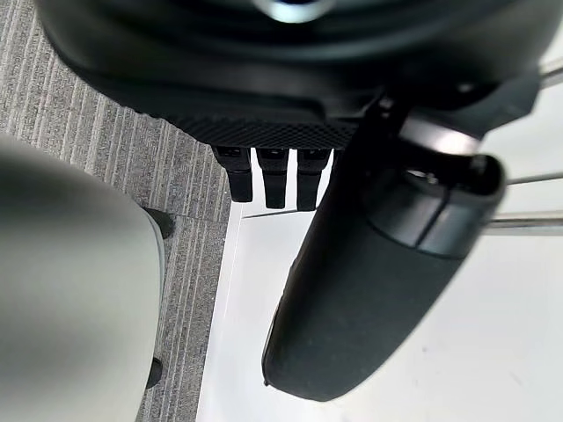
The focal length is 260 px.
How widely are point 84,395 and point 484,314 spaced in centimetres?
19.1

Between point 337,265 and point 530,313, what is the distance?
0.434 feet

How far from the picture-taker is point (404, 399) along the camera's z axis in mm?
170

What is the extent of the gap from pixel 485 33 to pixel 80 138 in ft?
2.208

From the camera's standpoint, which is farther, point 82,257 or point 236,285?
point 236,285

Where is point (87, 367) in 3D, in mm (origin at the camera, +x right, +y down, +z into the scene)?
(-87, 61, 110)

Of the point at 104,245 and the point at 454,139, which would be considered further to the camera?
the point at 104,245

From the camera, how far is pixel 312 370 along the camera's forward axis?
6.5 centimetres

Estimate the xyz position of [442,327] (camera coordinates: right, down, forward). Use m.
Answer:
(0.089, 0.062, 0.157)

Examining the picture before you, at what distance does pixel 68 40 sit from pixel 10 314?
0.102 m

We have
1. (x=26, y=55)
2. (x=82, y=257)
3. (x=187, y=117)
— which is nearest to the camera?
(x=187, y=117)

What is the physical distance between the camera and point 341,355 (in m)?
0.060

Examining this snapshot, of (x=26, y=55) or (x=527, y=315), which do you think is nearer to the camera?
(x=527, y=315)

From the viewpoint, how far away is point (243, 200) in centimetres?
17.0

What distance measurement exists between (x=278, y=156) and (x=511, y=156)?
0.128 meters

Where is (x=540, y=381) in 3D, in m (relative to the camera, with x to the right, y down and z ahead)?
(0.111, 0.071, 0.114)

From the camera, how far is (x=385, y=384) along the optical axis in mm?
184

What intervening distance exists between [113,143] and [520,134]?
25.51 inches

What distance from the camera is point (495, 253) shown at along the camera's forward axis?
0.139 meters

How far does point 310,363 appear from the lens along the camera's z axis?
63mm

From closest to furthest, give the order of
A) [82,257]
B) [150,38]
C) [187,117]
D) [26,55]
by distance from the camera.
[150,38], [187,117], [82,257], [26,55]

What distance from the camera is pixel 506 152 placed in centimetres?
14.5

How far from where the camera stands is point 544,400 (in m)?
0.112
